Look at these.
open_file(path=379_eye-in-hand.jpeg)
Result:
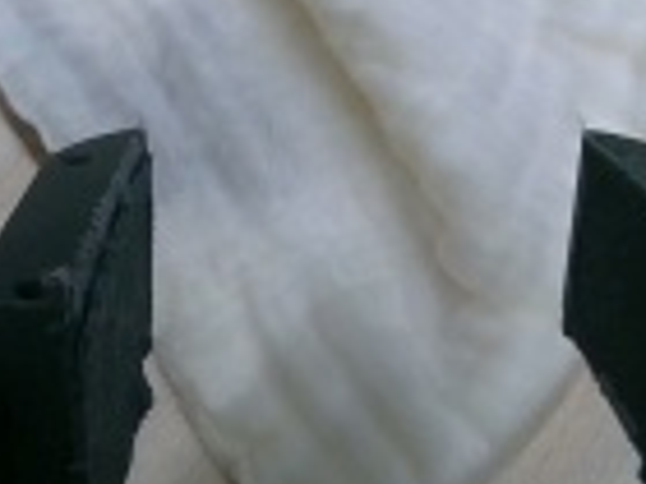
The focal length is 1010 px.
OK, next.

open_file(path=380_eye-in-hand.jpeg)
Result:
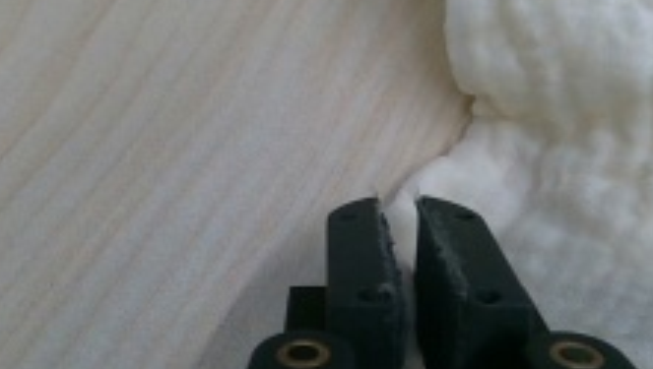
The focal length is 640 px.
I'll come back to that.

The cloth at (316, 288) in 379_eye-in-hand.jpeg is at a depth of 150 millimetres.
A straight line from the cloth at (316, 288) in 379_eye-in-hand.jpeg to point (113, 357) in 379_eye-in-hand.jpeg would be 69 millimetres long.
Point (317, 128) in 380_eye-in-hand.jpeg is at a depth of 130 millimetres.
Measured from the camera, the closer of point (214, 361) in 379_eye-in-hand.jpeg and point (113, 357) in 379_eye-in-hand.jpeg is point (113, 357) in 379_eye-in-hand.jpeg.
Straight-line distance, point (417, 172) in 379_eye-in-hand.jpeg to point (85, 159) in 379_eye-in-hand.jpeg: 73 millimetres.
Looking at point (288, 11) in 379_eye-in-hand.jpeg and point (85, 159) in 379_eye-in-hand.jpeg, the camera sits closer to point (85, 159) in 379_eye-in-hand.jpeg.
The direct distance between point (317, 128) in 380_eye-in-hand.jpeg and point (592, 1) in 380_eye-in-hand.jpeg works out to 55 millimetres.
